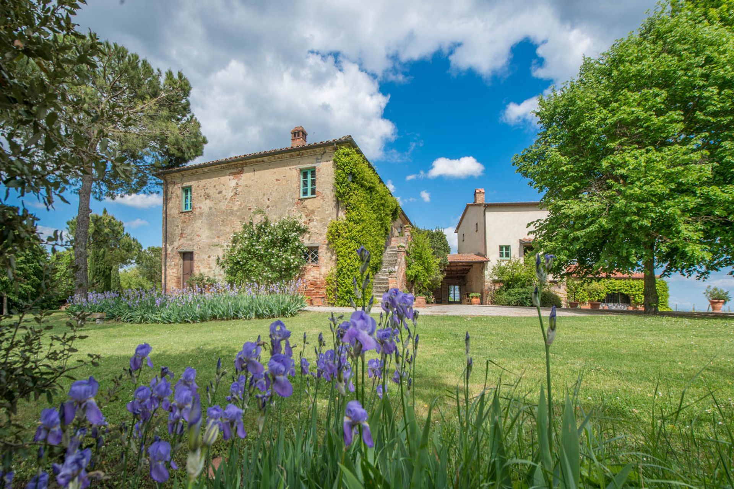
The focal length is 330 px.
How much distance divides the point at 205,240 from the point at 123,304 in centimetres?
539

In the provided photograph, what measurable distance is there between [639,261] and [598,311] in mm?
2421

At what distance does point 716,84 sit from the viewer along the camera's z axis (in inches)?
420

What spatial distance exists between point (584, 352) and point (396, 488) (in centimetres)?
492

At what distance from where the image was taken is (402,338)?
123cm

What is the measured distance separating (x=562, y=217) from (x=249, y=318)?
11.5 meters

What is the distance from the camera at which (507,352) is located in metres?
4.54

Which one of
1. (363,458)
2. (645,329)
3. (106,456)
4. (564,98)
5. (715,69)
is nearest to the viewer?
(363,458)

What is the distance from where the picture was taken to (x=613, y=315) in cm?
1009

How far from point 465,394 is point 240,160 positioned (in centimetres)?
1521

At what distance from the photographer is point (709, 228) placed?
10641 mm

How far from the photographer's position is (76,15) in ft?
4.97

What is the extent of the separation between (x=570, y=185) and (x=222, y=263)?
48.1 feet

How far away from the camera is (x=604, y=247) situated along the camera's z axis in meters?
11.9

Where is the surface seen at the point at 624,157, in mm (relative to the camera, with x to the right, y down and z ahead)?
(8569, -2882, 10875)

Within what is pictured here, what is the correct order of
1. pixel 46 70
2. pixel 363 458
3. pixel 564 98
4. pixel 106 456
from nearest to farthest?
1. pixel 363 458
2. pixel 46 70
3. pixel 106 456
4. pixel 564 98

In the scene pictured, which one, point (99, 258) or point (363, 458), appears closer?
point (363, 458)

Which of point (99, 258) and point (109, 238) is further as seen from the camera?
point (99, 258)

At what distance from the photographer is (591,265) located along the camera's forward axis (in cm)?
1348

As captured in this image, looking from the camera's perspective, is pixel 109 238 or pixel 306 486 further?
pixel 109 238

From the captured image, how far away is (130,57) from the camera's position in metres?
12.5

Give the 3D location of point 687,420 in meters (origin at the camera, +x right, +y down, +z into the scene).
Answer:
(2.27, 1.24, 2.31)

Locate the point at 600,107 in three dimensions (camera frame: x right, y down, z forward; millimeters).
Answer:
(8462, -4961, 11828)
